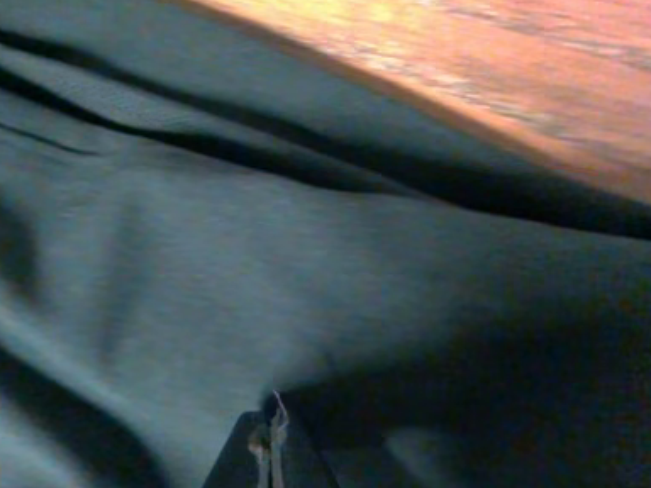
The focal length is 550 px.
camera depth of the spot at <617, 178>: 4.0 inches
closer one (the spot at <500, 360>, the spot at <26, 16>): the spot at <500, 360>
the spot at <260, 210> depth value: 4.4 inches
